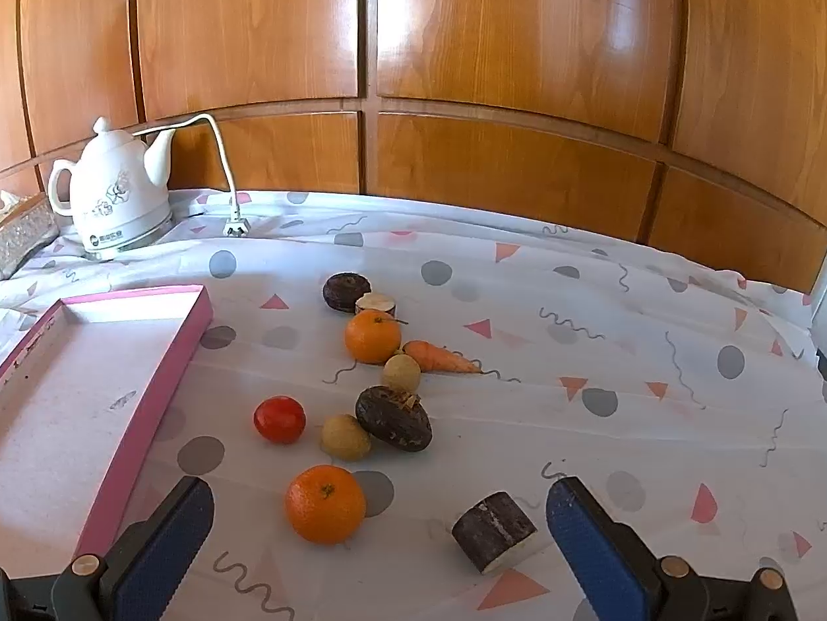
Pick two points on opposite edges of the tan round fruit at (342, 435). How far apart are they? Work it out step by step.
Actual span ≈ 3.1 cm
Opposite edges: (322, 426), (369, 449)
Apparent span = sqrt((369 - 322)^2 + (449 - 426)^2) = 52 px
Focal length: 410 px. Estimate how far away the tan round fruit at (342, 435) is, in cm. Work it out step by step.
Depth = focal length * actual span / apparent span = 410 * 3.1 / 52 = 24.4 cm
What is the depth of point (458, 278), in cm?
39.9
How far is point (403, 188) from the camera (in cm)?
51.1
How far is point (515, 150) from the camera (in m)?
0.442
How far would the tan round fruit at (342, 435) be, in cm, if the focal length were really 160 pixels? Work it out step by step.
Depth = focal length * actual span / apparent span = 160 * 3.1 / 52 = 9.5 cm
